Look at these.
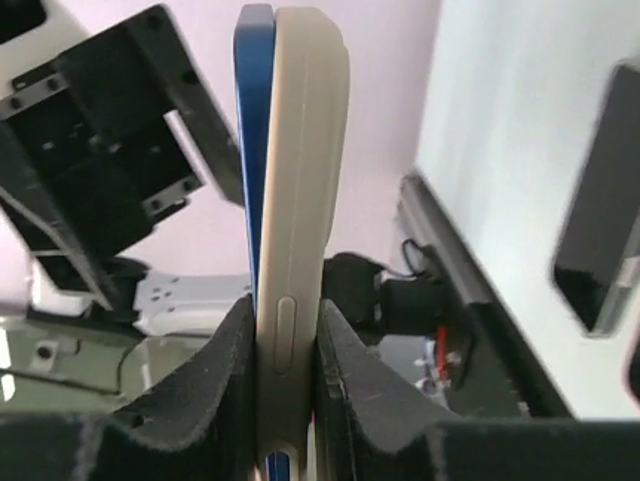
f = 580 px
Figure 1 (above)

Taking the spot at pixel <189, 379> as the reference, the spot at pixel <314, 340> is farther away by 2.2 cm.
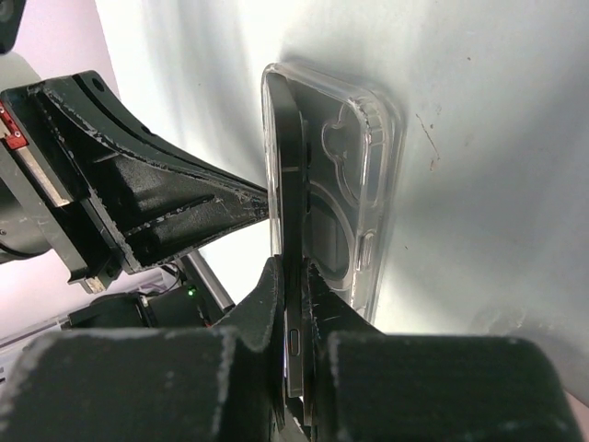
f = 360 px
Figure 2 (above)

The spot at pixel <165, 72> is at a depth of 30.5 cm.
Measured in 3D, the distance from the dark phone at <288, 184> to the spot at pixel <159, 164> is 9.3 cm.
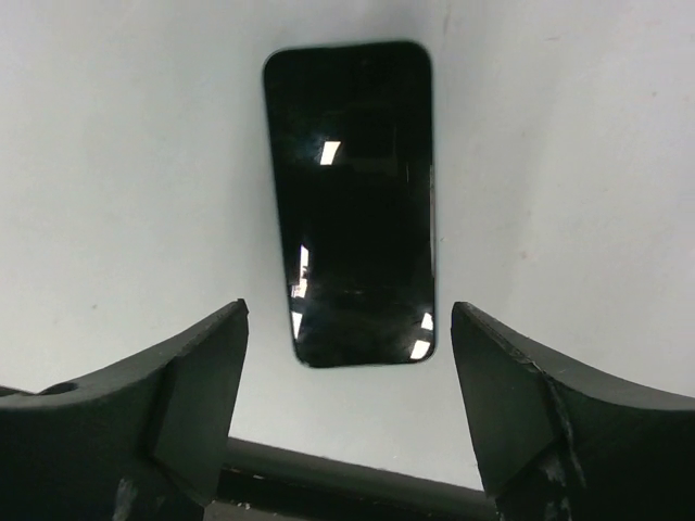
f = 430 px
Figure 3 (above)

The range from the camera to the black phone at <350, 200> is 18.8 cm.
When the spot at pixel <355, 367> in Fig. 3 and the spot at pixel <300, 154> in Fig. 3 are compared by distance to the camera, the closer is the spot at pixel <300, 154> in Fig. 3.
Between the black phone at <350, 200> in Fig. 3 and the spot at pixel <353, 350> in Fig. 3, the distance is 7.3 cm.
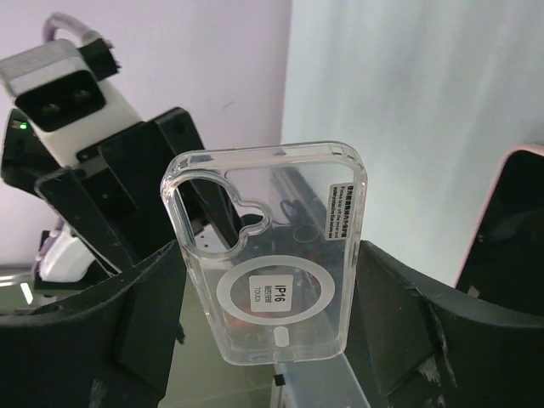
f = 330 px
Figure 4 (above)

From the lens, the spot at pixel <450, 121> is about 27.5 cm away.
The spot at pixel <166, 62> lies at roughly 68.0 cm from the camera.
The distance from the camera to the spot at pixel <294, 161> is 11.5 cm.
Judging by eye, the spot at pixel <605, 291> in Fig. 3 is 20.5 cm from the camera.
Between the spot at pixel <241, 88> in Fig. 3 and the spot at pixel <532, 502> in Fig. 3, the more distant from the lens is the spot at pixel <241, 88> in Fig. 3.
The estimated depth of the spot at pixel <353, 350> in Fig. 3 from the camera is 20.9 cm.
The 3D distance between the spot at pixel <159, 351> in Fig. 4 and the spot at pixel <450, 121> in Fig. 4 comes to 27.6 cm.
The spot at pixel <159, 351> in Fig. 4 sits 10.5 cm from the camera.
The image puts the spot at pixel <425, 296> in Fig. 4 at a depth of 8.2 cm.
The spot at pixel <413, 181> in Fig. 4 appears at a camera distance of 32.7 cm.
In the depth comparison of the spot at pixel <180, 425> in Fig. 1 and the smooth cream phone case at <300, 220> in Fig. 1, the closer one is the spot at pixel <180, 425> in Fig. 1.
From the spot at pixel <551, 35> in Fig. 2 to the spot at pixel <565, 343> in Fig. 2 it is 7.6 cm.
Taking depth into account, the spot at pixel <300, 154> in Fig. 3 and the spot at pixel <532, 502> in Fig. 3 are 15.1 cm apart.
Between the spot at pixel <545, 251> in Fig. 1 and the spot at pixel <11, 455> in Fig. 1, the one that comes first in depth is the spot at pixel <11, 455> in Fig. 1.
